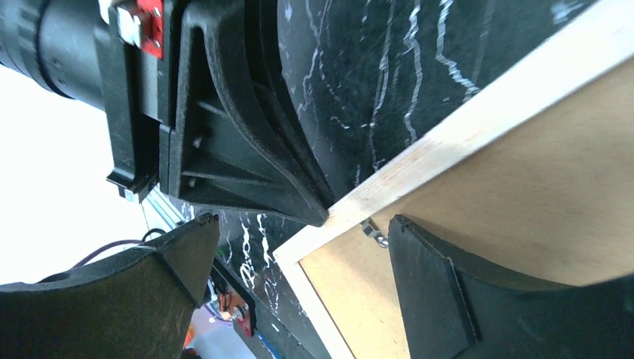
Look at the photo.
**Question:** How much lateral travel brings the tool tip in line with the small metal clip located at <374, 230>? [centimeters] Number only. Use signs: + is right.
**Answer:** +3.8

**Question:** How far ahead of the fingertips is the small metal clip located at <374, 230>, measured along the gripper's pointing direction? [centimeters] Number only.
**Answer:** 0.7

